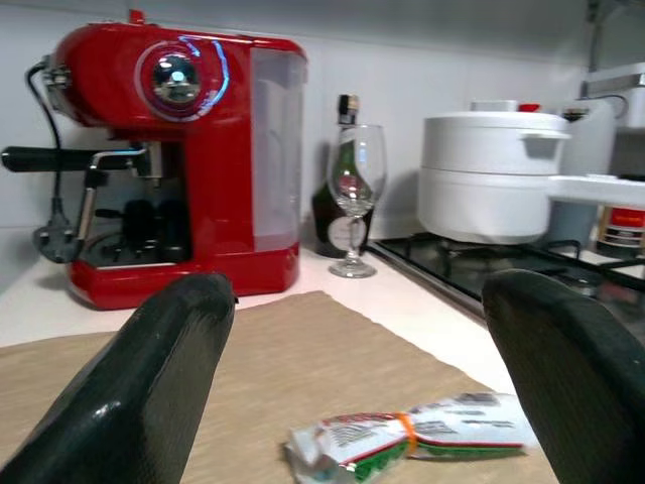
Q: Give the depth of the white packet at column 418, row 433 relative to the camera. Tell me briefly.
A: Roughly 8.8 inches.
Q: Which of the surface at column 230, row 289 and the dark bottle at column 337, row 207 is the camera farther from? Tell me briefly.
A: Probably the dark bottle at column 337, row 207.
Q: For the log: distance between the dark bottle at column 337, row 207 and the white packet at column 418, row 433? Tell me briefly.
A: Just about 15.0 inches.
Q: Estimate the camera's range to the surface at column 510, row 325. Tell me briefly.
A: Somewhere near 3.5 inches.
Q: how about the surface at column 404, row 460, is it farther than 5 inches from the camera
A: yes
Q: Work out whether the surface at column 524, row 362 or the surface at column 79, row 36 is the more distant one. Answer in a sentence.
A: I'd go with the surface at column 79, row 36.
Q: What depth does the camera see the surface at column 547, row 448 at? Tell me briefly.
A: 3.1 inches from the camera.
